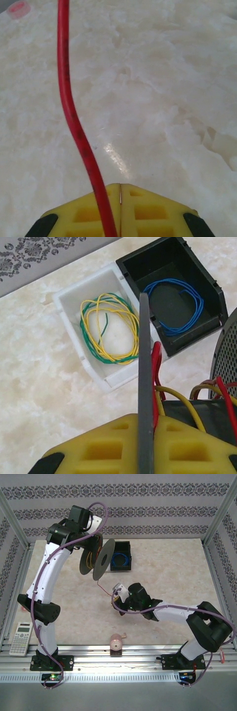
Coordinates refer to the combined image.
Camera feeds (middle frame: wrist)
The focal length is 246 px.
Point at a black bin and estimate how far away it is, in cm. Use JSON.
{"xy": [160, 259], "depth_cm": 46.2}
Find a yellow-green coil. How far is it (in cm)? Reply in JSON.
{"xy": [106, 323], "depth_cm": 45.8}
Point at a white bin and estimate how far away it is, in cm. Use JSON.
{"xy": [68, 307], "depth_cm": 42.1}
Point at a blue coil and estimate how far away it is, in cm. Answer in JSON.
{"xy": [196, 303], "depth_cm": 43.3}
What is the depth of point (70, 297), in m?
0.41
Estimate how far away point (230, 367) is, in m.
0.17
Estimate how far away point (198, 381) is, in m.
0.42
